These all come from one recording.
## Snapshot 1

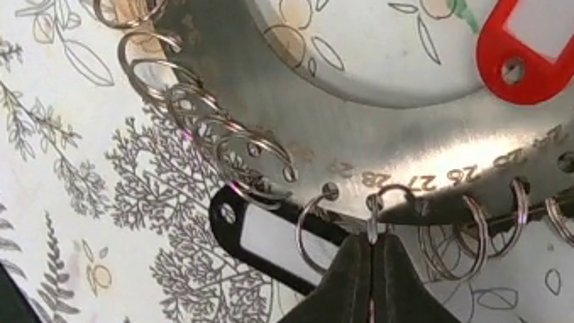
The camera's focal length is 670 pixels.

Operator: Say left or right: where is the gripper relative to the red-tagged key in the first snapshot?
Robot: Left
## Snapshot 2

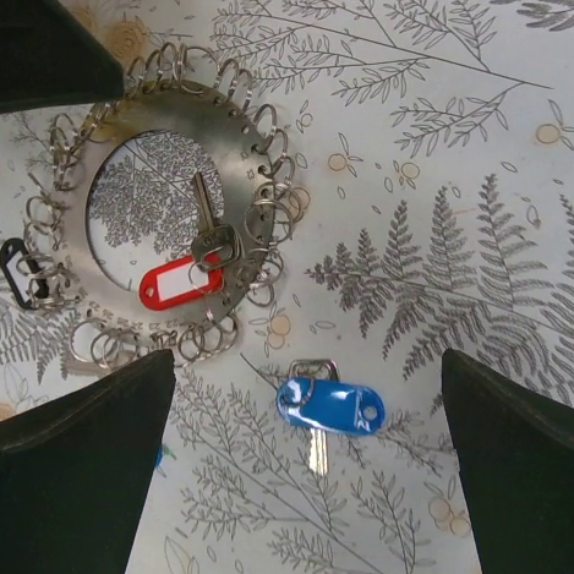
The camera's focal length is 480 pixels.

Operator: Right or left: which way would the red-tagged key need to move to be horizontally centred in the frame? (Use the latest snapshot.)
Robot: Right
